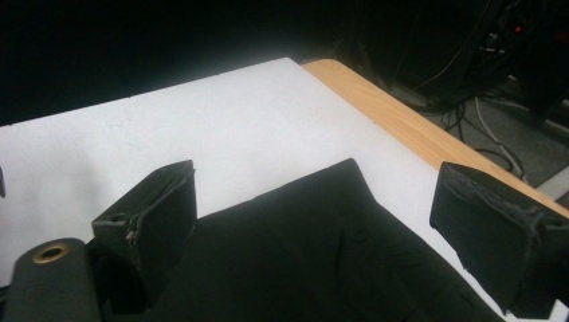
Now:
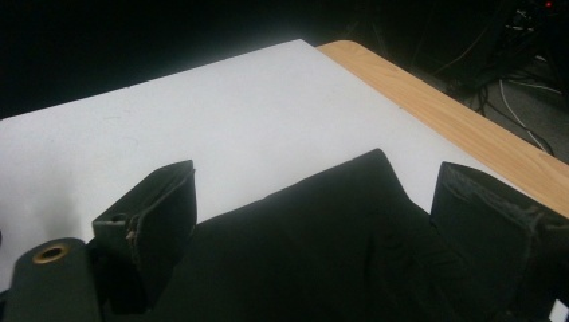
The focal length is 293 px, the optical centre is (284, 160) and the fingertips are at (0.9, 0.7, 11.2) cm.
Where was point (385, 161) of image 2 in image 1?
[357, 169]
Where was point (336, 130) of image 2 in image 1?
[316, 141]
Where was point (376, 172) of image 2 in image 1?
[349, 178]
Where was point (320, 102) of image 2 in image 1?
[303, 116]
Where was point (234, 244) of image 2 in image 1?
[226, 239]
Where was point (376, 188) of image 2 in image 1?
[349, 192]
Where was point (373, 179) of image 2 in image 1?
[346, 184]
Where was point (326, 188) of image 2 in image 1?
[305, 191]
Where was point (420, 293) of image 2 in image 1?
[381, 278]
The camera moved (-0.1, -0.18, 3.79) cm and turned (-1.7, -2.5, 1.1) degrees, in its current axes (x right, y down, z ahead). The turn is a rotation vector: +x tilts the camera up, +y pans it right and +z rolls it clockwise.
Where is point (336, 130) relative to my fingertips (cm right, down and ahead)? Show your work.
In image 1: (316, 141)
Lens distortion: small
Corrected for the turn = (316, 141) rotated by (1.7, 2.5, -1.1) degrees = (329, 131)
Shift in x = 329 - 336 = -7 px, too small to triangulate
Depth by eye ≈ 29.5 cm
Right of the camera = (x - centre x) · depth / focal length = (336 - 284) · 29.5 / 293 = 5.2 cm
Down from the camera = (y - centre y) · depth / focal length = (130 - 160) · 29.5 / 293 = -3.0 cm
Offset = (right, down, depth) - fingertips = (5.2, -3.0, 29.5) - (0.9, 0.7, 11.2) = (4.3, -3.7, 18.3) cm
If I closed now, would that point be between the fingertips? no
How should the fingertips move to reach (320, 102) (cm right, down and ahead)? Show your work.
In image 1: (303, 116)
Lens distortion: small
Corrected for the turn = (303, 116) rotated by (1.7, 2.5, -1.1) degrees = (315, 106)
Shift in x = 315 - 320 = -5 px, too small to triangulate
Depth by eye ≈ 32.7 cm
Right of the camera = (x - centre x) · depth / focal length = (320 - 284) · 32.7 / 293 = 4.0 cm
Down from the camera = (y - centre y) · depth / focal length = (102 - 160) · 32.7 / 293 = -6.5 cm
Offset = (right, down, depth) - fingertips = (4.0, -6.5, 32.7) - (0.9, 0.7, 11.2) = (3.1, -7.2, 21.5) cm
If I closed now, would that point be between the fingertips? no
